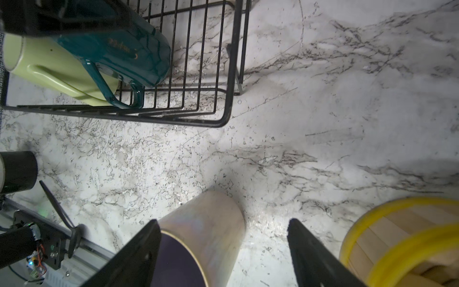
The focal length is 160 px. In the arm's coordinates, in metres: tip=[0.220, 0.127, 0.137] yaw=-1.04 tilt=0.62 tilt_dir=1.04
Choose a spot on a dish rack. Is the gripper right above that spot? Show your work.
Dish rack: at (192, 99)
Where the gripper would land: (255, 186)
Offset right in the image ~ -0.099 m
Offset up in the image ~ 0.120 m
Image right, in the arm's axes = (cos(yaw), sin(yaw)) = (cos(-1.04), sin(-1.04)) = (0.506, -0.862)
Image up, in the arm's axes = (-sin(yaw), cos(yaw)) = (0.862, 0.506)
Move = offset right * image right + offset up * image up = -0.099 * (0.506, -0.862) + 0.120 * (0.862, 0.506) = (0.053, 0.146) m
Goal = tip + move = (0.220, 0.127) + (0.053, 0.146) = (0.273, 0.273) m
Length of the move = sqrt(0.053**2 + 0.146**2) = 0.155 m
Lined up (within 0.02 m)? 0.155 >= 0.02, so no
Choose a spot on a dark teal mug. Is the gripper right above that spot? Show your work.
Dark teal mug: at (129, 54)
Where the gripper would land: (255, 186)
Offset right in the image ~ -0.128 m
Offset up in the image ~ 0.146 m
Image right, in the arm's axes = (cos(yaw), sin(yaw)) = (cos(-1.04), sin(-1.04)) = (0.506, -0.862)
Image up, in the arm's axes = (-sin(yaw), cos(yaw)) = (0.862, 0.506)
Move = offset right * image right + offset up * image up = -0.128 * (0.506, -0.862) + 0.146 * (0.862, 0.506) = (0.061, 0.184) m
Goal = tip + move = (0.220, 0.127) + (0.061, 0.184) = (0.281, 0.311) m
Length of the move = sqrt(0.061**2 + 0.184**2) = 0.194 m
Lined up (within 0.02 m)? 0.194 >= 0.02, so no
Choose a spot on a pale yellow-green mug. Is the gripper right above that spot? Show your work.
Pale yellow-green mug: at (35, 59)
Where the gripper would land: (255, 186)
Offset right in the image ~ -0.232 m
Offset up in the image ~ 0.141 m
Image right, in the arm's axes = (cos(yaw), sin(yaw)) = (cos(-1.04), sin(-1.04)) = (0.506, -0.862)
Image up, in the arm's axes = (-sin(yaw), cos(yaw)) = (0.862, 0.506)
Move = offset right * image right + offset up * image up = -0.232 * (0.506, -0.862) + 0.141 * (0.862, 0.506) = (0.004, 0.271) m
Goal = tip + move = (0.220, 0.127) + (0.004, 0.271) = (0.224, 0.398) m
Length of the move = sqrt(0.004**2 + 0.271**2) = 0.271 m
Lined up (within 0.02 m)? 0.271 >= 0.02, so no
